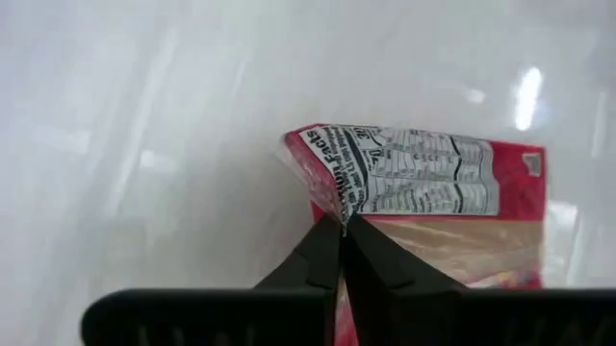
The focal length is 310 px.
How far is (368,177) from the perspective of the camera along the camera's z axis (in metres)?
0.119

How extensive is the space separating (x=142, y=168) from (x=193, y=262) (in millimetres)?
43

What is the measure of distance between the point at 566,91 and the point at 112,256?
280mm

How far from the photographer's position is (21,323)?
10.9 centimetres

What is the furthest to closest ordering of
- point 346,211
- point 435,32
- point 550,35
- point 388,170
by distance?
1. point 550,35
2. point 435,32
3. point 388,170
4. point 346,211

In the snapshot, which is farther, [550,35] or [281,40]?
[550,35]

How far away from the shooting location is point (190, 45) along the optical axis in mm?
130

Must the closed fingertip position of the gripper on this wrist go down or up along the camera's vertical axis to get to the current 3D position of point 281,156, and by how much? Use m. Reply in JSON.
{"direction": "up", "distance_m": 0.028}

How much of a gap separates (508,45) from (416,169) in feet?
0.407

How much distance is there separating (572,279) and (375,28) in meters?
0.208

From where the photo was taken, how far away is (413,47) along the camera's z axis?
16.7 cm

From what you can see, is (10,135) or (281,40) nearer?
(10,135)

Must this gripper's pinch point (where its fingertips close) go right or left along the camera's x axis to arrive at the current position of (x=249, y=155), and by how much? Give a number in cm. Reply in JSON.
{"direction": "left", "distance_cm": 3.7}

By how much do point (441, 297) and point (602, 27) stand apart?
293mm

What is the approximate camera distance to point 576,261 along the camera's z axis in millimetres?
208

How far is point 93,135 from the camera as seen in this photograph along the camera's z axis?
118 millimetres

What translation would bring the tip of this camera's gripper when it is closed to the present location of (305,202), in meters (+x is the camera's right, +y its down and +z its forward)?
(-0.012, -0.007, 0.036)

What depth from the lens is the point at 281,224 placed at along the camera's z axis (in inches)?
5.54

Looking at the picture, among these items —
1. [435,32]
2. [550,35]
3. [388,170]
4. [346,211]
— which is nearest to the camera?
[346,211]

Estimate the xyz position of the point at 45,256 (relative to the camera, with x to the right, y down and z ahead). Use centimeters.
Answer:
(-9.6, 2.9, 11.2)

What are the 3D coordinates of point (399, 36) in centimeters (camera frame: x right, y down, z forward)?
(4.7, -7.5, 16.5)

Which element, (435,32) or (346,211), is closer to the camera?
(346,211)

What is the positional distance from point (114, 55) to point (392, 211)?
12.6 cm

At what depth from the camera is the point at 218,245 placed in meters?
0.132

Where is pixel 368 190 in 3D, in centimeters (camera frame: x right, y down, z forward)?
(2.2, 0.6, 11.9)

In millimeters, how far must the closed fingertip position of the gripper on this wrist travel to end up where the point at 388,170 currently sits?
34

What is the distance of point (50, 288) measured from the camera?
0.112 m
